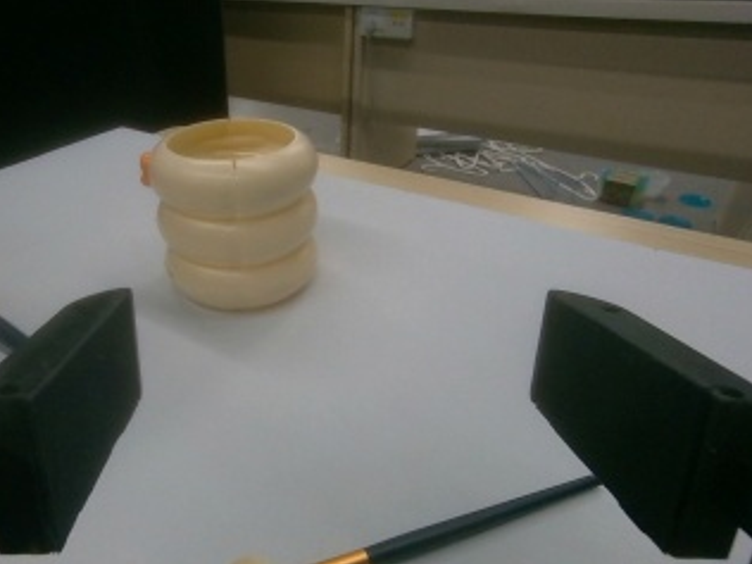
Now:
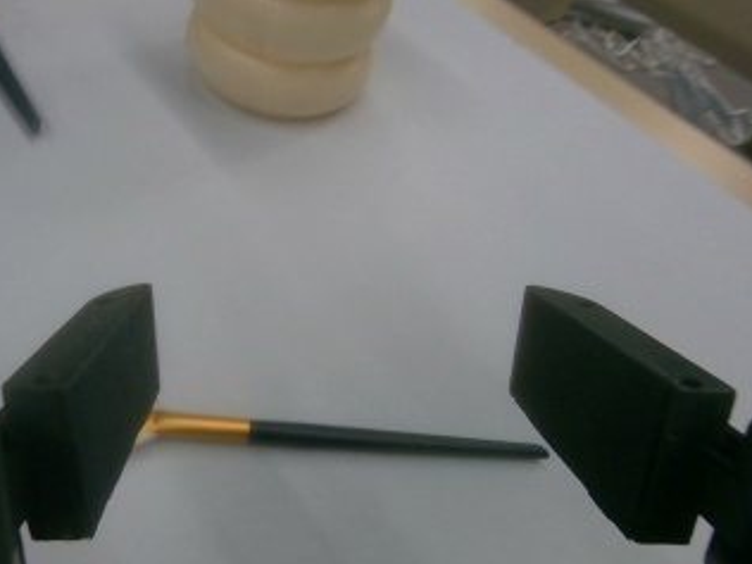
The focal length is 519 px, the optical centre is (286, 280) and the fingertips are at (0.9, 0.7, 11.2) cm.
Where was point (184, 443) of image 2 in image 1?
out of view
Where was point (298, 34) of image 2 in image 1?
[262, 242]
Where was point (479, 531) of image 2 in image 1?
out of view
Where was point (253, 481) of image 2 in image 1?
out of view
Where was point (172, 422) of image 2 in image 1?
out of view
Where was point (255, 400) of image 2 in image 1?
[355, 530]
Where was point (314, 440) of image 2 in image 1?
[421, 544]
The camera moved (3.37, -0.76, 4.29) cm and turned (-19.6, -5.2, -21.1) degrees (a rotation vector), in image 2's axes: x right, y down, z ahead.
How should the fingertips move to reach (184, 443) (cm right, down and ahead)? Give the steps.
In image 1: out of view, so can't triangulate
Estimated depth: about 17.0 cm
Right of the camera = (x - centre x) * depth / focal length = (184 - 286) * 17.0 / 519 = -3.3 cm
Down from the camera = (y - centre y) * depth / focal length = (443 - 280) * 17.0 / 519 = 5.3 cm
Offset = (right, down, depth) - fingertips = (-3.3, 5.3, 17.0) - (0.9, 0.7, 11.2) = (-4.2, 4.6, 5.8) cm
Between the fingers? no
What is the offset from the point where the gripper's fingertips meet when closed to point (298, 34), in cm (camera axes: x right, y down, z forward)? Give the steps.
In image 1: (262, 242)
Lens distortion: small
With the camera's turn undone = (262, 242) rotated by (19.6, 5.2, 21.1) degrees = (360, 57)
Shift in x = 360 - 298 = 62 px
Pixels from centre = 360 - 286 = 74 px
Depth = (focal length * move right - pixels from centre * move ahead) / shift = (519 * 3.37 - 74 * 4.29) / 62 = (1749.03 - 317.46) / 62 = 1431.57 / 62 = 23.1 cm
Right of the camera = (x - centre x) * depth / focal length = (298 - 286) * 23.1 / 519 = 0.5 cm
Down from the camera = (y - centre y) * depth / focal length = (34 - 280) * 23.1 / 519 = -10.9 cm
Offset = (right, down, depth) - fingertips = (0.5, -10.9, 23.1) - (0.9, 0.7, 11.2) = (-0.4, -11.6, 11.9) cm
Between the fingers? no
